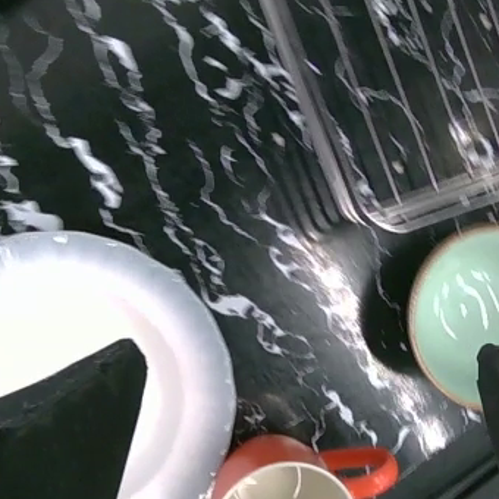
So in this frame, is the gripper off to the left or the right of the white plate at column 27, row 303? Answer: right
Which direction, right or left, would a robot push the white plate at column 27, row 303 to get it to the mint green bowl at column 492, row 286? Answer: right
